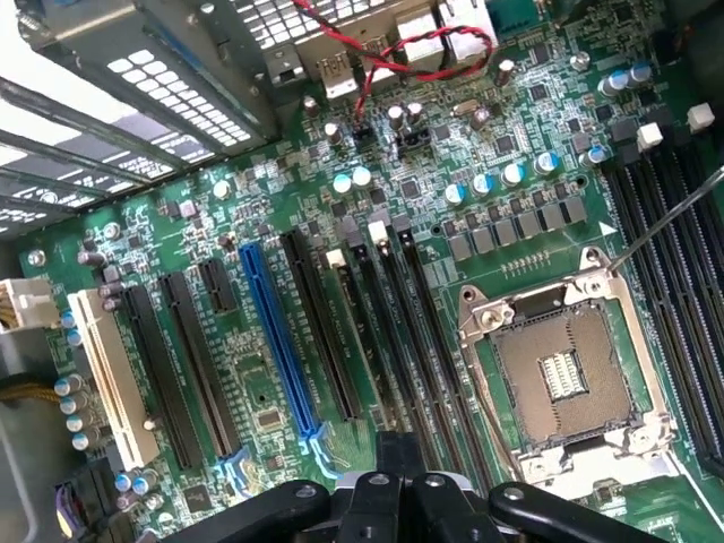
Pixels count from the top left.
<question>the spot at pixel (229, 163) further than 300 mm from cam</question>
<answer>No</answer>
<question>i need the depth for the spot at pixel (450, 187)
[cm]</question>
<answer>19.3 cm</answer>
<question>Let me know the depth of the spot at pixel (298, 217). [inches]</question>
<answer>8.2 in</answer>
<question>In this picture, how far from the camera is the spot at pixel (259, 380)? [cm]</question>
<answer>21.2 cm</answer>
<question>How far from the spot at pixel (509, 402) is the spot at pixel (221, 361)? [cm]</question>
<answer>13.6 cm</answer>
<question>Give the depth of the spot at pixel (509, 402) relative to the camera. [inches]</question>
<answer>7.9 in</answer>
